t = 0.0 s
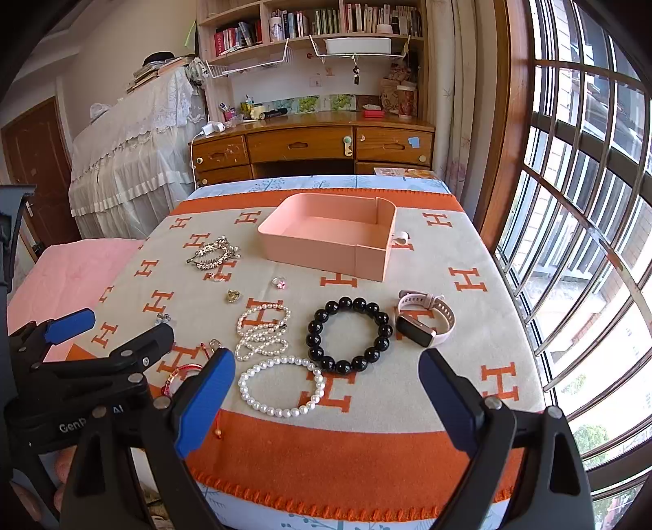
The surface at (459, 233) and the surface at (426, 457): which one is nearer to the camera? The surface at (426, 457)
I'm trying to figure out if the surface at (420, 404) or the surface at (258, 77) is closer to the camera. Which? The surface at (420, 404)
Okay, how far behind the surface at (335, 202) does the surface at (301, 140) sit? 568 millimetres
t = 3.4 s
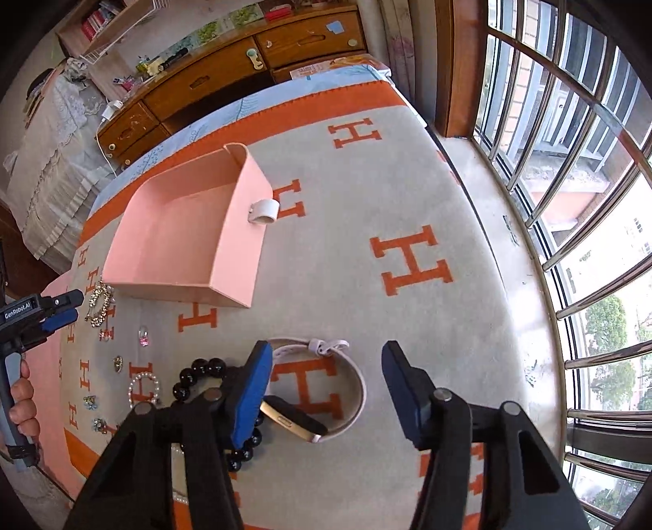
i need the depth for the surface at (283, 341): 160 millimetres
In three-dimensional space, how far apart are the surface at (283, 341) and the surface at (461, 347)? 115 millimetres
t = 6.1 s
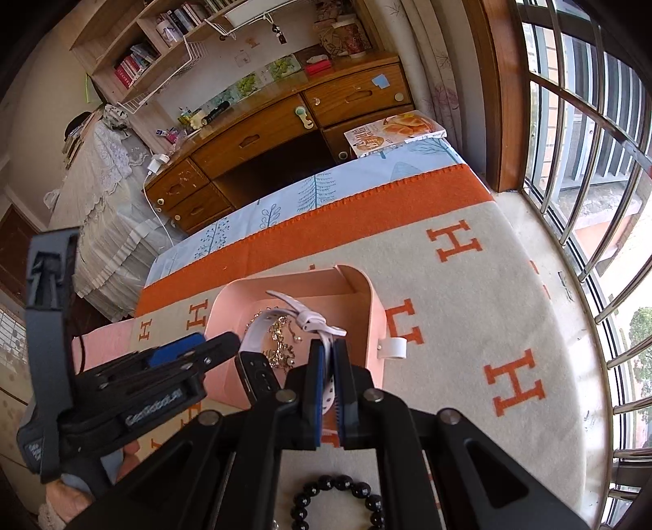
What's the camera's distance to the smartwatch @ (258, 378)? 130 millimetres
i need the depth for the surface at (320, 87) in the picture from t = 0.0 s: 1170 millimetres
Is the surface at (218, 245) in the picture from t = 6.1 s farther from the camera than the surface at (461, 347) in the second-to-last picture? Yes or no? Yes
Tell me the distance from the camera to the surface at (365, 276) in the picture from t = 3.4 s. 165 millimetres
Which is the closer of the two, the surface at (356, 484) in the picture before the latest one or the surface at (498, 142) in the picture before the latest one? The surface at (356, 484) in the picture before the latest one
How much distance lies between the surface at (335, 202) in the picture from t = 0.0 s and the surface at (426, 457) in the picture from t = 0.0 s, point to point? 366 millimetres
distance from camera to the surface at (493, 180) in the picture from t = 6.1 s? 616 millimetres
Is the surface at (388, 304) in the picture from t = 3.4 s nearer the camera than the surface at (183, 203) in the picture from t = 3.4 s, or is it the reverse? The surface at (388, 304) in the picture from t = 3.4 s
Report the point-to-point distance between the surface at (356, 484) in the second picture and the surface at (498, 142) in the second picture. 768 millimetres
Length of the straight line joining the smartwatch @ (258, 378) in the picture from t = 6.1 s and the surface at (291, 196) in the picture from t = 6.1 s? 314 millimetres
